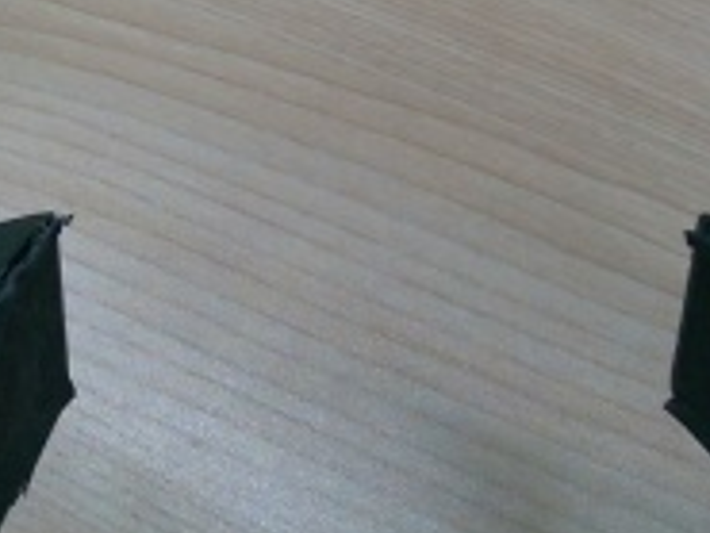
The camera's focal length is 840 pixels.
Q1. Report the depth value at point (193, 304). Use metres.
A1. Roughly 0.145 m.

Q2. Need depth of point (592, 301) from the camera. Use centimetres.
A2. Roughly 15.2 cm.

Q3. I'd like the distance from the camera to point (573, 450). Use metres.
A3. Roughly 0.139 m.

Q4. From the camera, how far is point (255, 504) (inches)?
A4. Roughly 5.1 in.

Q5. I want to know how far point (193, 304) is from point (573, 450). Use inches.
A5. Roughly 2.7 in.

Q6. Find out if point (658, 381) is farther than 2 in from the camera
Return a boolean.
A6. True

